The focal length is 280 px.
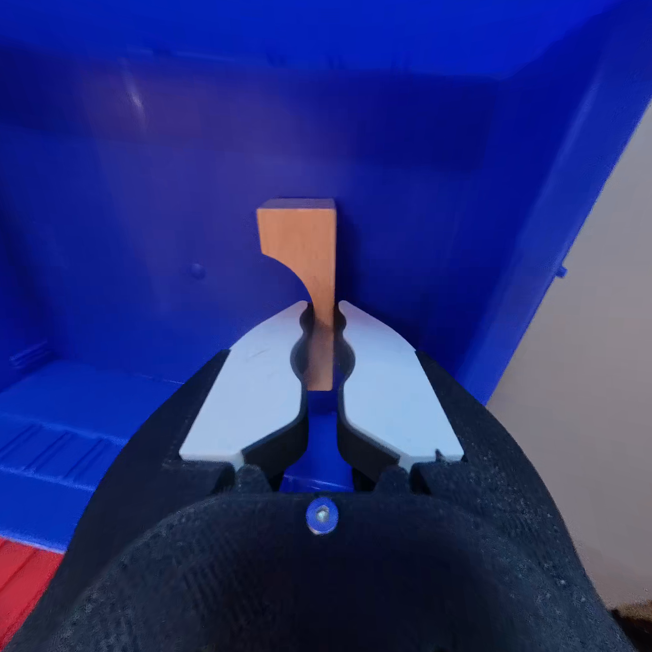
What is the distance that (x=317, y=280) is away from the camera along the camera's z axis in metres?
0.118

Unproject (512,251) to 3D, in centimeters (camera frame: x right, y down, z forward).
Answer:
(5.8, -2.3, 8.7)

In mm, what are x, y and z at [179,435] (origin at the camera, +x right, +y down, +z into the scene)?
(-35, 26, 67)

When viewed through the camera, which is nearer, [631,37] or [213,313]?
[631,37]

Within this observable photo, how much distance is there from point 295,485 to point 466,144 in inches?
7.24

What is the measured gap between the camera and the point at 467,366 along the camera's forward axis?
0.109m

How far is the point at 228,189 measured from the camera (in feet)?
0.444

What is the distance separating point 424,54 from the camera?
90 millimetres

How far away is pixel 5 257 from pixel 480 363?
0.276 meters

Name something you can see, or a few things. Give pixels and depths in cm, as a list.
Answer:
- orange arch block (301, 250): 11.2 cm
- blue bin (460, 171): 11.7 cm

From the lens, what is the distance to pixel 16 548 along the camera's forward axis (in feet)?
1.031

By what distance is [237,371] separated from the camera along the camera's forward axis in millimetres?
86

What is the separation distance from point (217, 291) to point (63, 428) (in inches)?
5.13

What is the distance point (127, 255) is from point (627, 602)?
498 mm

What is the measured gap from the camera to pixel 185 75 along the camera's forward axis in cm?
11.4

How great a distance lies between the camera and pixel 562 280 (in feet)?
0.437

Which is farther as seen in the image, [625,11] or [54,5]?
[54,5]

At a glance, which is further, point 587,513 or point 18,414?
point 587,513
